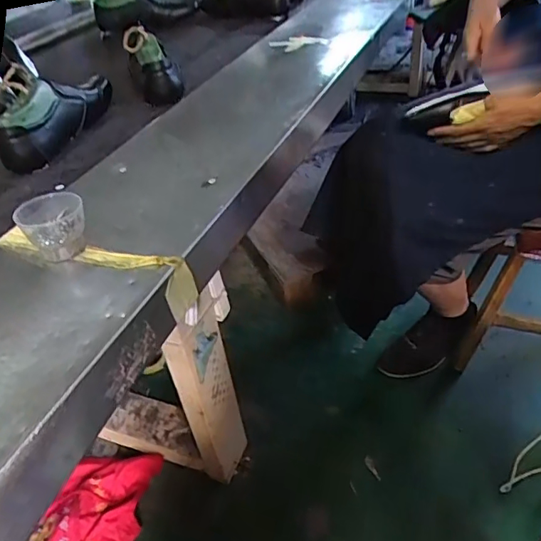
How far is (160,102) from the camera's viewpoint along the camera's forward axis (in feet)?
3.081

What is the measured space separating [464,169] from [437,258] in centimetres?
16.2

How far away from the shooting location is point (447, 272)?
0.944 meters

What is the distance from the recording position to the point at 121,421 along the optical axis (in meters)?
1.107

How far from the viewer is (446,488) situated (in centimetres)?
100.3

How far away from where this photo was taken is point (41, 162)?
2.571 feet

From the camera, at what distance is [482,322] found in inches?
43.74

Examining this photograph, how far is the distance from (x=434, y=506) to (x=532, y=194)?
612 millimetres

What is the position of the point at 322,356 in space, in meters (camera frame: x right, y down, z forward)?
(0.130, 0.217, 1.279)

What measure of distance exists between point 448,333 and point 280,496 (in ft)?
1.691

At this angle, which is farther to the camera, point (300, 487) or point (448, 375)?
point (448, 375)

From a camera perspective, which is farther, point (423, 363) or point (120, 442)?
point (423, 363)

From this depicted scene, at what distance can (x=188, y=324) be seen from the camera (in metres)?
0.720

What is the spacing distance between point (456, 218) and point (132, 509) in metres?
0.807

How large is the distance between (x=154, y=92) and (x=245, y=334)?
2.104 feet

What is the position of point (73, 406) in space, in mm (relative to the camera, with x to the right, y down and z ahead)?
(-148, 102, 382)

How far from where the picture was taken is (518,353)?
1.190m

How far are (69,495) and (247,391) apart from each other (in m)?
0.430

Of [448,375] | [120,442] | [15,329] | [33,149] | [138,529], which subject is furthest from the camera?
[448,375]

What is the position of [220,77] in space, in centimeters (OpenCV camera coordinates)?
(-8.3, -31.8, 83.9)

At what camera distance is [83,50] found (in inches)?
59.89

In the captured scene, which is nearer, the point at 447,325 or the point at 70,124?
the point at 70,124

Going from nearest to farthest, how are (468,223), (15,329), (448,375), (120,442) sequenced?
1. (15,329)
2. (468,223)
3. (120,442)
4. (448,375)
